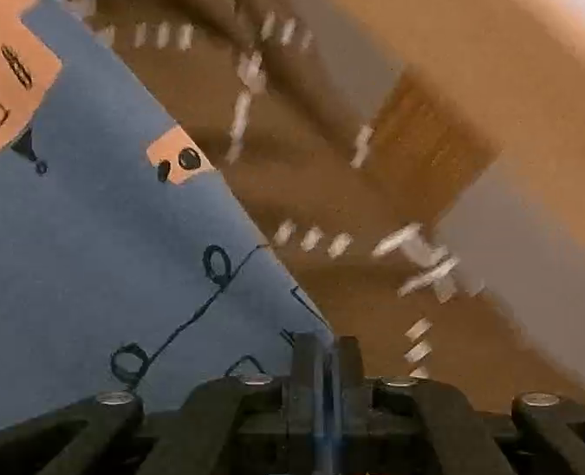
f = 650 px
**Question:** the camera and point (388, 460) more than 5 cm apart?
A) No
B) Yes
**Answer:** B) Yes

